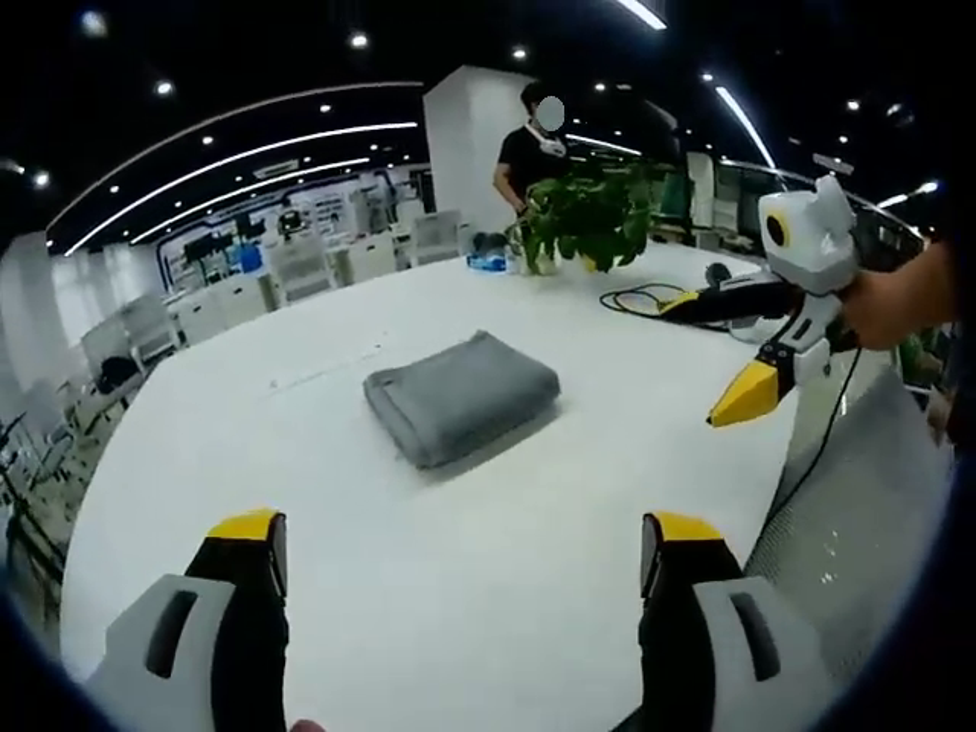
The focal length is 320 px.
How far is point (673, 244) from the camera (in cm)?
144.8
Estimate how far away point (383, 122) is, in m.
4.006
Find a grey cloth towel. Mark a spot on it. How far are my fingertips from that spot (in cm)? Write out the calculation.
Where the fingertips would meet: at (473, 496), depth ≈ 12.4 cm
Grey cloth towel: at (461, 397), depth ≈ 33.8 cm
Ahead = object depth − fingertip depth = 33.8 − 12.4 = 21.4 cm
Right of the fingertips ≈ -1.7 cm
Down from the fingertips ≈ -2.3 cm
Total distance = √(ahead² + right² + down²) = √(21.4² + (-1.7)² + (-2.3)²) = 21.6 cm
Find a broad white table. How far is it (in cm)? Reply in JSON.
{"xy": [456, 610], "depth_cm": 18.0}
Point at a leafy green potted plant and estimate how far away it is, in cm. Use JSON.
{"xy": [587, 214], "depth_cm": 64.1}
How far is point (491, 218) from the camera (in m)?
3.078
